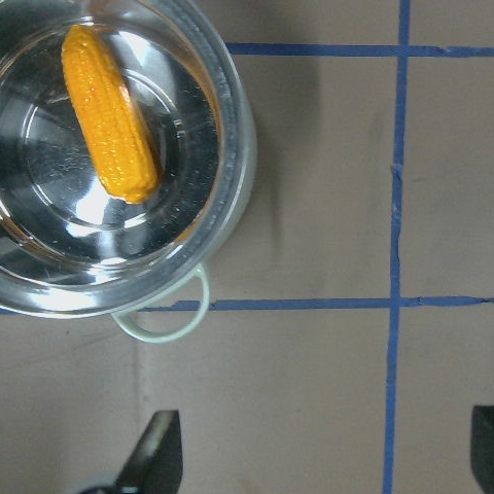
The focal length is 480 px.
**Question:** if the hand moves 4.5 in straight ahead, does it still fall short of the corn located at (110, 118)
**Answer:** yes

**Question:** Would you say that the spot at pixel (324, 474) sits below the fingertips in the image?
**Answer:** yes

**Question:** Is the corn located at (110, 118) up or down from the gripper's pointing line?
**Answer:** up

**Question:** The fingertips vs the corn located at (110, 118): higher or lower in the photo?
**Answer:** lower

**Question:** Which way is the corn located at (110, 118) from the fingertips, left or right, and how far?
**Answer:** left 14.2 cm

